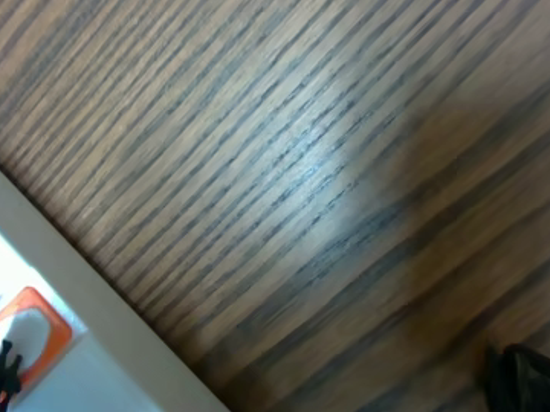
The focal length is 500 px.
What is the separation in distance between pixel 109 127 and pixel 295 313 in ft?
0.208

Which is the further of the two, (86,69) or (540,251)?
(86,69)

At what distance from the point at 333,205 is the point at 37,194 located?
3.03 inches

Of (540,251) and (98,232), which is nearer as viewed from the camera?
(540,251)

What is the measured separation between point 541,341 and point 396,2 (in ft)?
0.246

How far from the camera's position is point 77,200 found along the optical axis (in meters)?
0.124

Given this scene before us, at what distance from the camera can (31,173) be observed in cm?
12.7

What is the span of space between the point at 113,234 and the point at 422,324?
0.246 feet

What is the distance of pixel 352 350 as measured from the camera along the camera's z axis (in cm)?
11.1

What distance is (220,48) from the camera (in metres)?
0.112

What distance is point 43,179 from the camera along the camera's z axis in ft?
0.413

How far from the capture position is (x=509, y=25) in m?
0.098

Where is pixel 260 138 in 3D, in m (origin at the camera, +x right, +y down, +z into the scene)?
(-0.003, -0.015, 0.111)

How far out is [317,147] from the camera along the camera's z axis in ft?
0.356

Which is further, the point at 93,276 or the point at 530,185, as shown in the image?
the point at 93,276

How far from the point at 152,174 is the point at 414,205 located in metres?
0.061

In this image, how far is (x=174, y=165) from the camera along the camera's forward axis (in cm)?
11.7

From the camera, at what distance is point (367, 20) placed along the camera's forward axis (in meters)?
0.104

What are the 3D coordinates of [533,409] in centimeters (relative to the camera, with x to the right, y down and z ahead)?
(4.4, 3.4, 8.6)

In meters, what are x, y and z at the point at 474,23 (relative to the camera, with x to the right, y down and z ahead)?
(0.040, -0.037, 0.099)
